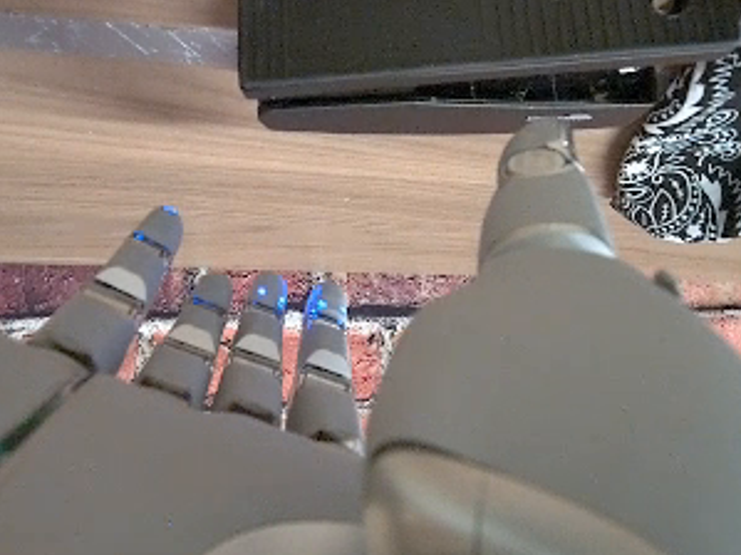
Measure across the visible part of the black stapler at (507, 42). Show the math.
True span ≈ 15.5 cm
Edge pixels: (237, 67), (739, 22)
Span in the image = √((739 − 237)² + (67 − 22)²) = 504 px
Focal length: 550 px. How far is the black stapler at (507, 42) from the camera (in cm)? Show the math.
Depth = focal length × true span ÷ span in the image = 550 × 15.5 ÷ 504 = 16.9 cm
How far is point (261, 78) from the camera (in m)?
0.178
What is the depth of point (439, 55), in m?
0.174
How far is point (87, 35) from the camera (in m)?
0.208
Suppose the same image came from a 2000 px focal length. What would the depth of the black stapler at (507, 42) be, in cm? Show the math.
Depth = focal length × true span ÷ span in the image = 2000 × 15.5 ÷ 504 = 61.5 cm
